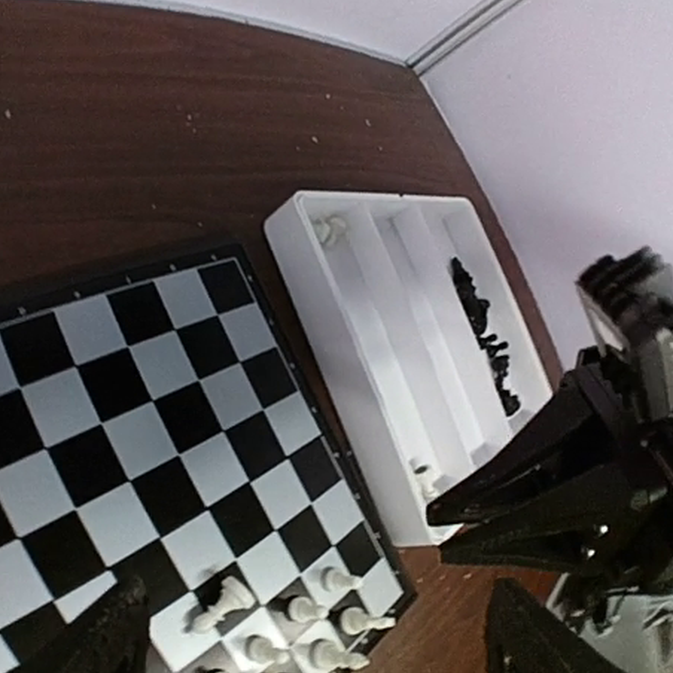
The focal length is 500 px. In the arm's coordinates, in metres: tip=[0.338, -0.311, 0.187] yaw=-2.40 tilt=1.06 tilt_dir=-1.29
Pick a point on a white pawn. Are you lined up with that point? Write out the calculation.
White pawn: at (235, 597)
Where the gripper would land if it went straight down: (101, 578)
Gap right in the picture ≈ 0.069 m
Gap up in the picture ≈ -0.003 m
Picture right, in the arm's axes = (cos(yaw), sin(yaw)) = (cos(-2.40), sin(-2.40)) = (-0.737, -0.675)
Picture up, in the arm's axes = (-sin(yaw), cos(yaw)) = (0.675, -0.737)
Move = gap right · picture right + gap up · picture up = 0.069 · (-0.737, -0.675) + (-0.003) · (0.675, -0.737) = (-0.053, -0.044) m
New position = tip + move = (0.338, -0.311) + (-0.053, -0.044) = (0.285, -0.355) m
Length of the move = √((-0.053)² + (-0.044)²) = 0.069 m
Lined up (within 0.02 m)? 0.069 ≥ 0.02, so no
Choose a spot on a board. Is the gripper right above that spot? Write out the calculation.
Board: at (54, 445)
Where the gripper would land if it went straight down: (101, 578)
Gap right in the picture ≈ -0.035 m
Gap up in the picture ≈ 0.059 m
Picture right, in the arm's axes = (cos(yaw), sin(yaw)) = (cos(-2.40), sin(-2.40)) = (-0.737, -0.675)
Picture up, in the arm's axes = (-sin(yaw), cos(yaw)) = (0.675, -0.737)
Move = gap right · picture right + gap up · picture up = -0.035 · (-0.737, -0.675) + 0.059 · (0.675, -0.737) = (0.066, -0.020) m
New position = tip + move = (0.338, -0.311) + (0.066, -0.020) = (0.404, -0.331) m
Length of the move = √(0.066² + (-0.020)²) = 0.069 m
Lined up (within 0.02 m)? 0.069 ≥ 0.02, so no
